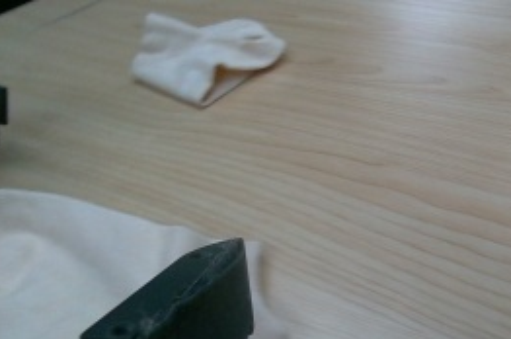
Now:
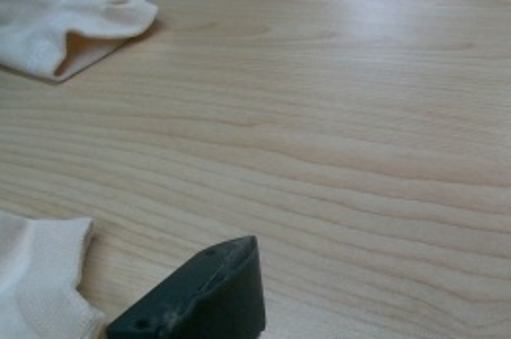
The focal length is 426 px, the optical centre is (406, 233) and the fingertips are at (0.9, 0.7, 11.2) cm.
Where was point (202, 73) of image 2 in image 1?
[327, 109]
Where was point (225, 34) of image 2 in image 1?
[342, 70]
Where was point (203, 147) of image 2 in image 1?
[339, 181]
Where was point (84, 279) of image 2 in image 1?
[263, 296]
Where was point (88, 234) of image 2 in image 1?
[260, 256]
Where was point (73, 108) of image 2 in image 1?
[219, 133]
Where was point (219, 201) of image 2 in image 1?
[360, 235]
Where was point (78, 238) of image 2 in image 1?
[253, 259]
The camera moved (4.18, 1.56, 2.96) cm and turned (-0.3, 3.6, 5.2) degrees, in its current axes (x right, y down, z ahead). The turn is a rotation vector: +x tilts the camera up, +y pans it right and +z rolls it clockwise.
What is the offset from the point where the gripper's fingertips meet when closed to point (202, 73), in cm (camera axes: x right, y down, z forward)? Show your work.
Match in image 1: (327, 109)
Lens distortion: small
With the camera's turn undone = (327, 109) rotated by (0.3, -3.6, -5.2) degrees = (288, 114)
Parallax in x = 288 - 202 = 86 px
Pixels from centre = 288 - 406 = -118 px
Depth = (focal length * move right - pixels from centre * move ahead) / parallax = (426 * 4.18 - (-118) * 2.96) / 86 = (1780.68 - (-349.28)) / 86 = 2129.96 / 86 = 24.8 cm
Right of the camera ~ -12.0 cm
Down from the camera ~ -9.4 cm
From the fingertips = (right, down, depth) - fingertips = (-12.0, -9.4, 24.8) - (0.9, 0.7, 11.2) = (-12.9, -10.1, 13.6) cm
Is that point where the fingertips would close? no
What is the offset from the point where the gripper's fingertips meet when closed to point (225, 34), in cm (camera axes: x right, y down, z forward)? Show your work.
Match in image 1: (342, 70)
Lens distortion: small
With the camera's turn undone = (342, 70) rotated by (0.3, -3.6, -5.2) degrees = (299, 73)
Parallax in x = 299 - 225 = 74 px
Pixels from centre = 299 - 406 = -107 px
Depth = (focal length * move right - pixels from centre * move ahead) / parallax = (426 * 4.18 - (-107) * 2.96) / 74 = (1780.68 - (-316.72)) / 74 = 2097.4 / 74 = 28.3 cm
Right of the camera ~ -12.2 cm
Down from the camera ~ -13.4 cm
From the fingertips = (right, down, depth) - fingertips = (-12.2, -13.4, 28.3) - (0.9, 0.7, 11.2) = (-13.1, -14.1, 17.1) cm
Is that point where the fingertips would close? no
